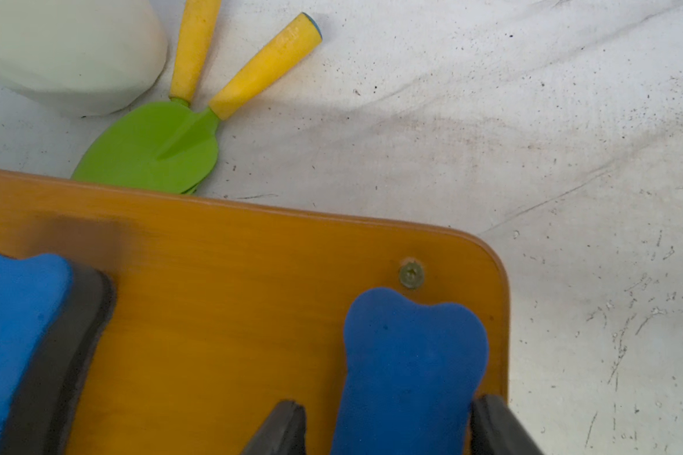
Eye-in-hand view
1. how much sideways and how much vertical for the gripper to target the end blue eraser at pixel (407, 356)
Go 0.5 centimetres right and 1.3 centimetres up.
